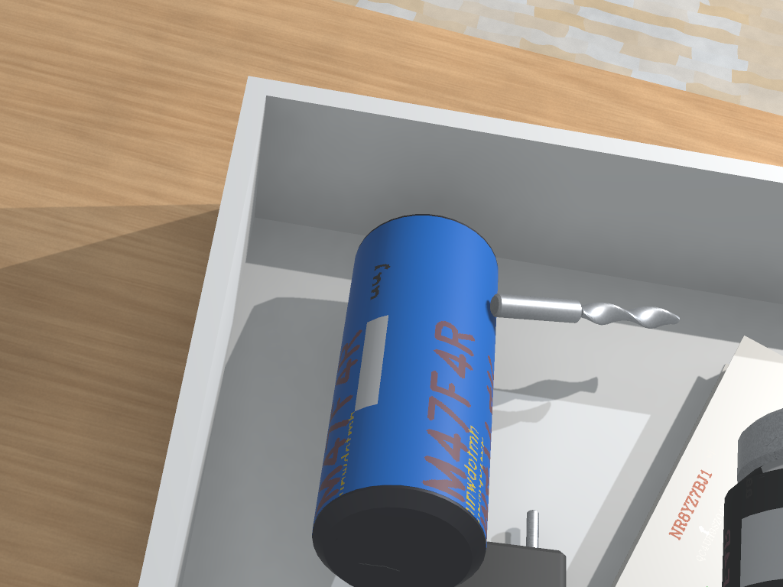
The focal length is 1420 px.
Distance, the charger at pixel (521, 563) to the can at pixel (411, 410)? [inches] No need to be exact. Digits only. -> 3
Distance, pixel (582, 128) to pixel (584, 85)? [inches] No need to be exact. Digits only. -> 1
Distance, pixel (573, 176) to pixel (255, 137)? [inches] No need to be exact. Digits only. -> 5
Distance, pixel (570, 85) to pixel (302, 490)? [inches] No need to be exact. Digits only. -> 9
